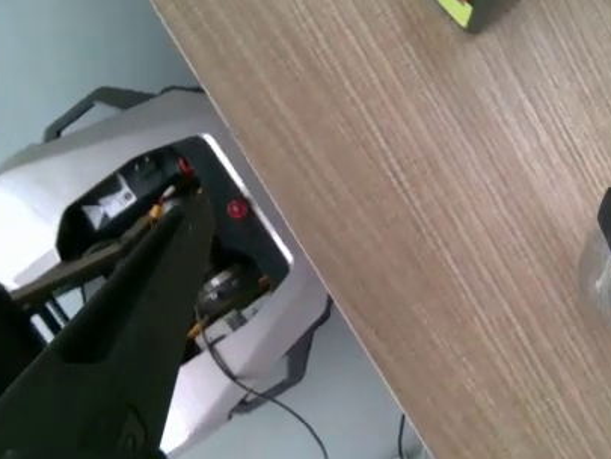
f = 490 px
What is the distance between the camera and pixel [55, 88]? In millimeters, please. Answer: ~1109 mm
depth of pixel [153, 132]
In millimeters, please. Answer: ~838 mm
How far back from the lens is pixel [459, 358]? In millimeters, please. Answer: ~246 mm
quick q: pixel [222, 178] farther from cam than pixel [364, 257]? True or false? Answer: true
